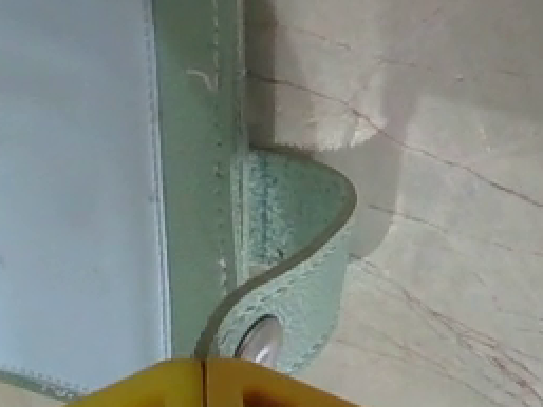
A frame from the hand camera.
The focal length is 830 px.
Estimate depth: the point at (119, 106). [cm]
It's about 13.0 cm away.
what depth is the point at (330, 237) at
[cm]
It's roughly 12.0 cm from the lens.
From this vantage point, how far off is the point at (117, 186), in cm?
The depth is 13.8 cm.
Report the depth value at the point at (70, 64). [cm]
Its depth is about 12.8 cm.
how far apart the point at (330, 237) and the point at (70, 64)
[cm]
roughly 4.9 cm
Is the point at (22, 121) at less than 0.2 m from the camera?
Yes.
